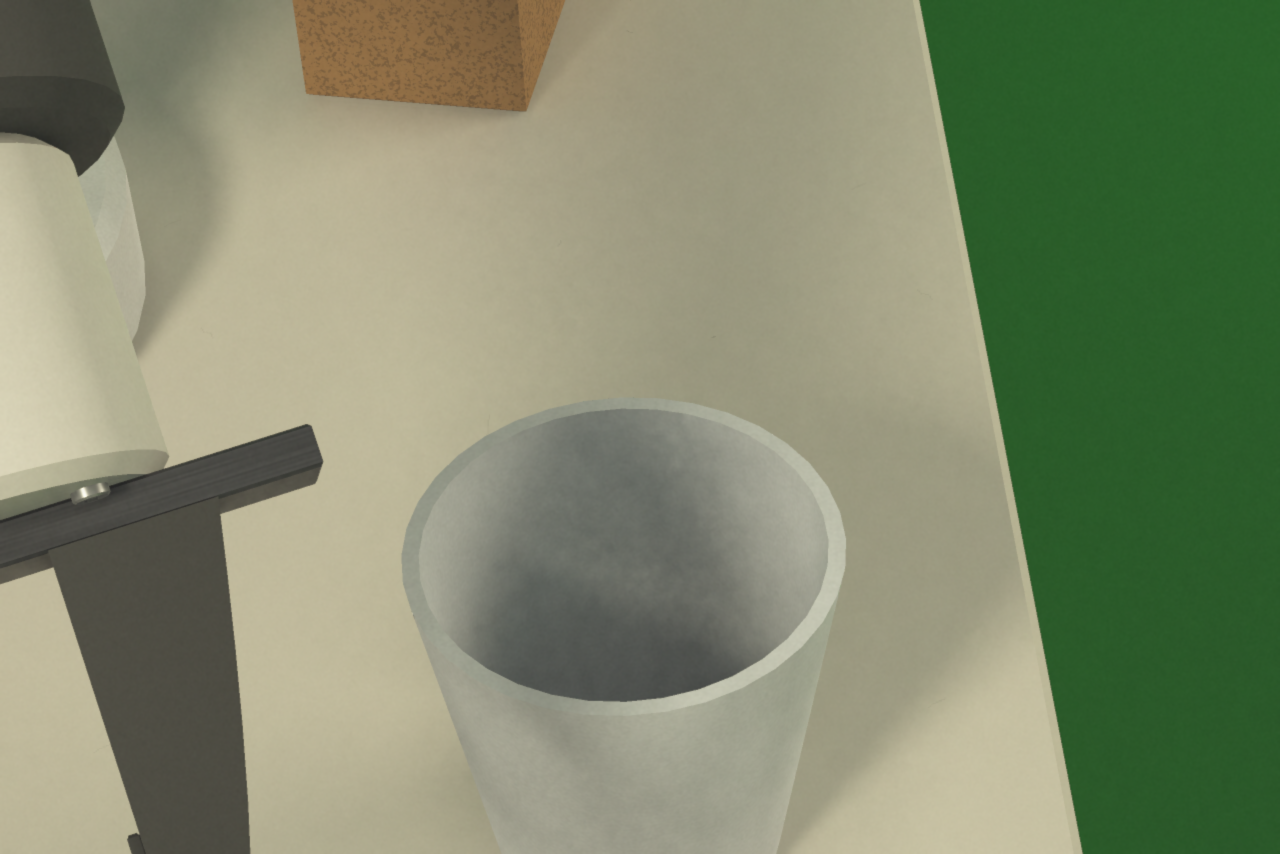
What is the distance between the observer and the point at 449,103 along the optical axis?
0.709 meters

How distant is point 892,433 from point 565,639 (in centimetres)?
11.0

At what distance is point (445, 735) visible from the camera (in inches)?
22.00

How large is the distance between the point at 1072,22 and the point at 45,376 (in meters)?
1.502

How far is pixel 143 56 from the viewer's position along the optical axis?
0.731 m

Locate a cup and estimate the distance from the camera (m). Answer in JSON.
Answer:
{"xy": [627, 610], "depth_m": 0.541}

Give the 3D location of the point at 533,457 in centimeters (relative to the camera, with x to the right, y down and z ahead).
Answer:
(-1.9, 0.6, 51.6)

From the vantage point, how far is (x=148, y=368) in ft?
2.106

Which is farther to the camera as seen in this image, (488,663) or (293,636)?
(293,636)

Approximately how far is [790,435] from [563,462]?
0.109 metres

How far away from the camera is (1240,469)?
4.908 feet

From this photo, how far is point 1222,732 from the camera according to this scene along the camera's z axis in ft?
4.478

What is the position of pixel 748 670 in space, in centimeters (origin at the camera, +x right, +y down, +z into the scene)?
(1.8, 4.0, 46.8)

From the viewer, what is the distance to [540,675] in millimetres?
541

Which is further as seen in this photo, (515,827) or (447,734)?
(447,734)

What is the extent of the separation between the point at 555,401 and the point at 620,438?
0.111m

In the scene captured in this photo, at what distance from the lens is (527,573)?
0.528 meters
